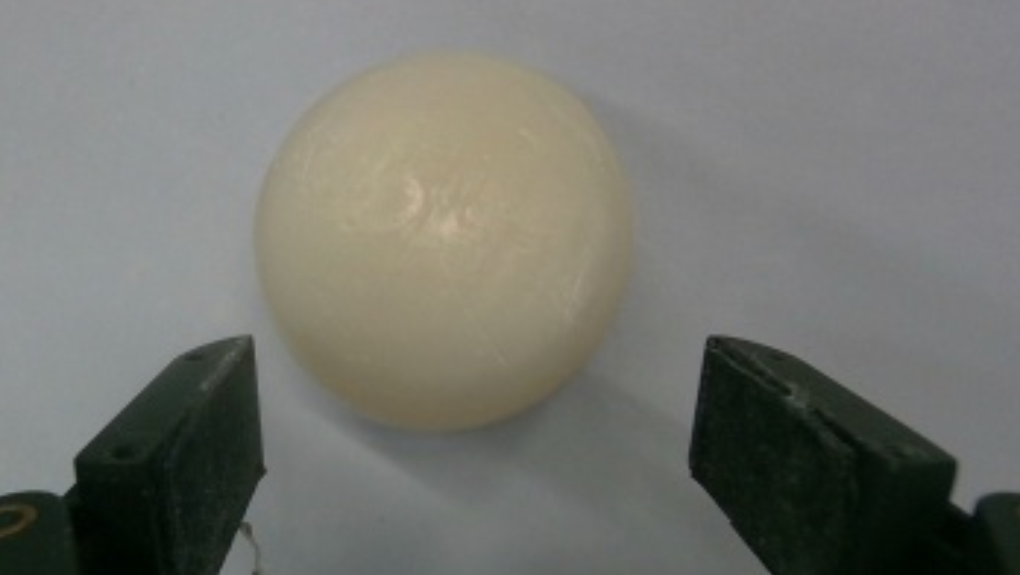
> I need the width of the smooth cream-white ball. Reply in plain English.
I'd put it at 6.2 centimeters.
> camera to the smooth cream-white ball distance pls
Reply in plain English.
Estimated at 10.0 centimeters.
